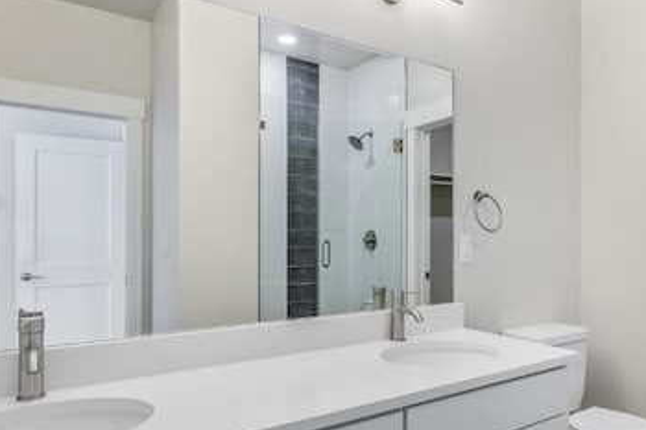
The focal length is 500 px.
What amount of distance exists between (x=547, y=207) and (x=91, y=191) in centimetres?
184

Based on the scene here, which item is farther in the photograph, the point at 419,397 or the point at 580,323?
the point at 580,323

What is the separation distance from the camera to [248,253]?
1581 mm

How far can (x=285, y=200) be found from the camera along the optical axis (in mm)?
1657

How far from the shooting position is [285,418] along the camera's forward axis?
1007 mm

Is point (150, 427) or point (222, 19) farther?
point (222, 19)

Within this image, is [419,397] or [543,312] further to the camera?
[543,312]

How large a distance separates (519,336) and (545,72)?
124cm

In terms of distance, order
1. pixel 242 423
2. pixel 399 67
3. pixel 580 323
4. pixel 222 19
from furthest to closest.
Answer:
pixel 580 323
pixel 399 67
pixel 222 19
pixel 242 423

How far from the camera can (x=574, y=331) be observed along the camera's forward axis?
6.61 feet

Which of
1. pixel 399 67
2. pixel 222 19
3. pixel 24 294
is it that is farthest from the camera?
pixel 399 67

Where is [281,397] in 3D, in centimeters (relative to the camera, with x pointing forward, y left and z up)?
(114, 8, -41)

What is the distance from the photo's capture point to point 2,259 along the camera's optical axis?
1325 millimetres

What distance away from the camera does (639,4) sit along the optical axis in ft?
7.07

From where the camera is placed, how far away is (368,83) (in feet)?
6.00

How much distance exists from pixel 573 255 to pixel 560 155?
50cm

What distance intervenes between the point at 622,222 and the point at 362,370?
1592 millimetres

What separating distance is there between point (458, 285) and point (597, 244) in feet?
2.89

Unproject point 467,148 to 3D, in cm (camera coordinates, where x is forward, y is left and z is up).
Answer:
(202, -61, 27)

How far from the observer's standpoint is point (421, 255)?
189cm

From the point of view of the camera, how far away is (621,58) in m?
2.22

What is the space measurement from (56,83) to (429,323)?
1355mm

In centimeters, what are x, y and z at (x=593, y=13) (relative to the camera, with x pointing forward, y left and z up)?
(236, -135, 100)
